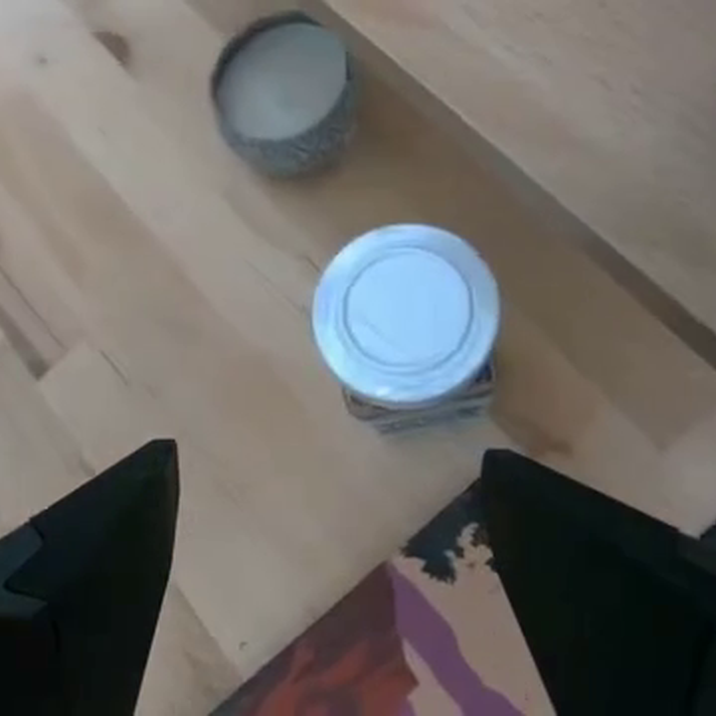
(1) If the white-lidded jar at 404,295 stays put, does the grey-lidded jar at 281,82 need a nudge closer to the camera or farther from the camera to meet it?
Solution: Closer.
(2) Moving the white-lidded jar at 404,295 toward the grey-lidded jar at 281,82: is that a move to the left or to the right in this view?
Solution: Left.
(3) Up or down in the image: which way must the white-lidded jar at 404,295 move to reach the grey-lidded jar at 281,82?
Solution: Up.
(4) Is the white-lidded jar at 404,295 under 1.1 in wide? Yes or no?
Solution: No.
